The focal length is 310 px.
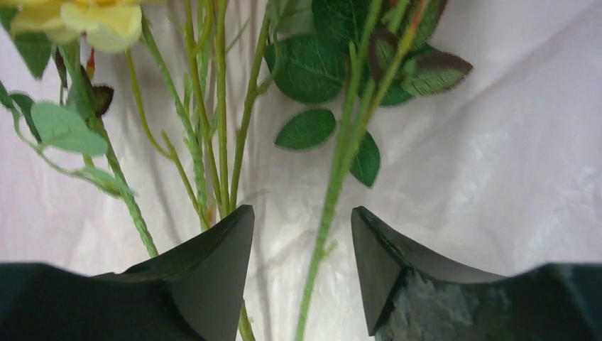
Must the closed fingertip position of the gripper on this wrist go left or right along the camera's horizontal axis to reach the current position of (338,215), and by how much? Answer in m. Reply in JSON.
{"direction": "right", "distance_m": 0.021}

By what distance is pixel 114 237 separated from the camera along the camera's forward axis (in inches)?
8.74

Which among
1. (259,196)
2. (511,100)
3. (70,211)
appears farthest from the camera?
(70,211)

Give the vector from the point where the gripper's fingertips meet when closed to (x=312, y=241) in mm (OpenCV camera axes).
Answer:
(6, 22, 34)

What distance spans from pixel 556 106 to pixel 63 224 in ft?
1.05

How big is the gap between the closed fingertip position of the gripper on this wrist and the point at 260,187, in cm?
4.3

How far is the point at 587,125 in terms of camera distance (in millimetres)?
135

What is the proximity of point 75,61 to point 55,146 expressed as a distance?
0.131 ft

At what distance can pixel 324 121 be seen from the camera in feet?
0.54

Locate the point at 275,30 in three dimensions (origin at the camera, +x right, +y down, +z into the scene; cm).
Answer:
(-1.4, -7.2, 15.3)

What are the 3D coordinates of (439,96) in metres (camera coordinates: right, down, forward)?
(0.065, -0.037, 0.146)

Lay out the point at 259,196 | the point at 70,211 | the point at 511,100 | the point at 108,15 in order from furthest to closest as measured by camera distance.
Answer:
1. the point at 70,211
2. the point at 259,196
3. the point at 511,100
4. the point at 108,15

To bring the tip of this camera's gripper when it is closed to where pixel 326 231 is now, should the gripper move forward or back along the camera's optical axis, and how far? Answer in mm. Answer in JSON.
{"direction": "forward", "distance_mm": 30}

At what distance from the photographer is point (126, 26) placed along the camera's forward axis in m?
0.11

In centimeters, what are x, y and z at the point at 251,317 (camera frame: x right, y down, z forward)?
(-3.6, 9.8, 21.0)

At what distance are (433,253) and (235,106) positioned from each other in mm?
130

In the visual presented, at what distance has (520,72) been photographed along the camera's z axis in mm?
136

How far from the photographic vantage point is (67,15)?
10.8 centimetres

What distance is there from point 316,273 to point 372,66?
12.3 centimetres

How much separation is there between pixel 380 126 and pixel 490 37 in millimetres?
61

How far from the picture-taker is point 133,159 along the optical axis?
200 mm

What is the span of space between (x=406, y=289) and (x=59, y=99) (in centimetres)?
24.1

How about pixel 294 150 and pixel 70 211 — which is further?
pixel 70 211

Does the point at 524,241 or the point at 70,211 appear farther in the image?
the point at 70,211

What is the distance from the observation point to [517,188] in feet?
0.49

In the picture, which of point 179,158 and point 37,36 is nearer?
point 37,36

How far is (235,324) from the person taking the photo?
0.11 m
